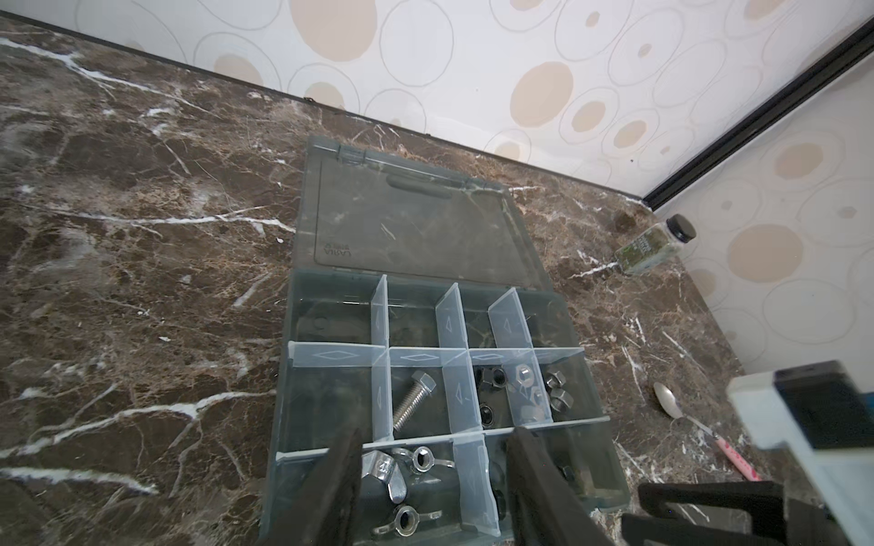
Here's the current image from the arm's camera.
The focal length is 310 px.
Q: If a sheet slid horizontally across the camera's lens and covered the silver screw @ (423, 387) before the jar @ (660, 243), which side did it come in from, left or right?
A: Left.
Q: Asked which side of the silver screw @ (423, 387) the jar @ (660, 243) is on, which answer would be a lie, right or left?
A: Left.
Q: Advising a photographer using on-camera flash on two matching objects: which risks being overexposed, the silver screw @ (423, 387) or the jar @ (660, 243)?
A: The silver screw.
